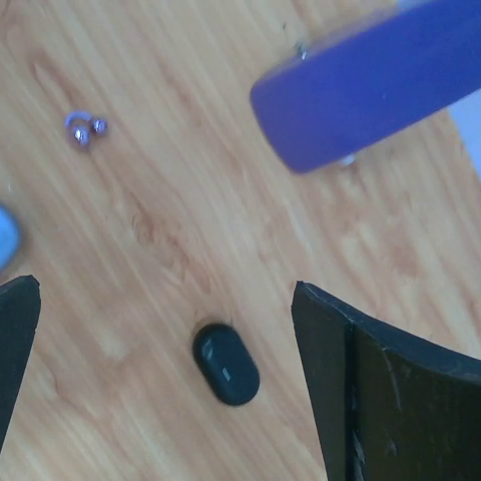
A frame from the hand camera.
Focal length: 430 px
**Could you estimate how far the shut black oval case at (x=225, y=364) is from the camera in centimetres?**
31.1 cm

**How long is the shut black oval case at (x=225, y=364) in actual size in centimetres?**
6.5 cm

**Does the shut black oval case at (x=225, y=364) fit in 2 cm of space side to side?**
No

